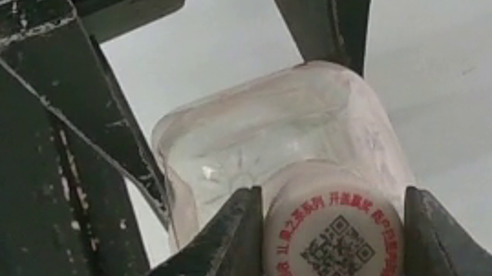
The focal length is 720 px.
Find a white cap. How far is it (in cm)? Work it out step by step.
Pixel: (330, 229)
Edges: (266, 245), (401, 245)
Apparent size = 401 - 266 = 135 px
Actual size ≈ 2.2 cm
Depth = focal length * actual size / apparent size = 720 * 2.2 / 135 = 11.7 cm
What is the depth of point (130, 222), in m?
0.44
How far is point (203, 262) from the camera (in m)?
0.10
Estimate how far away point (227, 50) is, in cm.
47.9
